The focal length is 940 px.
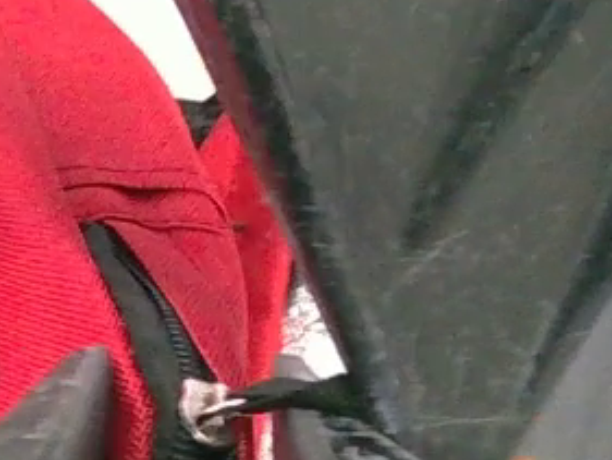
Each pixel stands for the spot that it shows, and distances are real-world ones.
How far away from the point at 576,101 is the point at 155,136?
0.127 metres

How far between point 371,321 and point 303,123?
0.023 meters

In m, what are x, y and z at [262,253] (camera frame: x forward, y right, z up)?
(0.233, -0.012, -0.006)

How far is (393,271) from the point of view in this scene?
0.097 metres

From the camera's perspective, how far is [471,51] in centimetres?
9.0

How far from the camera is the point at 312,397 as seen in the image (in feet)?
0.386

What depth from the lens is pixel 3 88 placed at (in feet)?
0.651

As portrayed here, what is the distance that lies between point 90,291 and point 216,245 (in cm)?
3.3

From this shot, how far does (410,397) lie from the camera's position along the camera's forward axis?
10.3 centimetres

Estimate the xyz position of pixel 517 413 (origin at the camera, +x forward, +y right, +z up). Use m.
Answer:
(0.107, 0.023, -0.021)

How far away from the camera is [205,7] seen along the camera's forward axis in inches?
3.01

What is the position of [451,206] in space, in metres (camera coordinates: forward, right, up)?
(0.095, 0.014, 0.002)

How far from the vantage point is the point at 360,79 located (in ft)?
0.289

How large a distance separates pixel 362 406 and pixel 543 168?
32 mm

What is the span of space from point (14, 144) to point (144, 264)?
0.135ft

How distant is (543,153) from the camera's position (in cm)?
9.7

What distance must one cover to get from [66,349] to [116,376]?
31 millimetres

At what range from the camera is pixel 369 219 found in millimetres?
93
